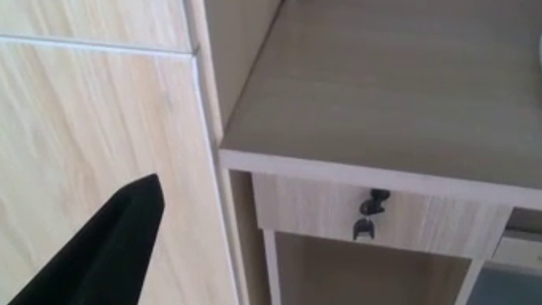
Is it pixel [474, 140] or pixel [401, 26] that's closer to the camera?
pixel [474, 140]
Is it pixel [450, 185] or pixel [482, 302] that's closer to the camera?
pixel [450, 185]
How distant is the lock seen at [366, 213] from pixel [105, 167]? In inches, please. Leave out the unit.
11.4
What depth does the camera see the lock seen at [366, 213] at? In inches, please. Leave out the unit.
21.2
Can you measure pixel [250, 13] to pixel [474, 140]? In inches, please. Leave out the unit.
11.0
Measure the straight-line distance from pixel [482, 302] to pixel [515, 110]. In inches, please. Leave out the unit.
26.1
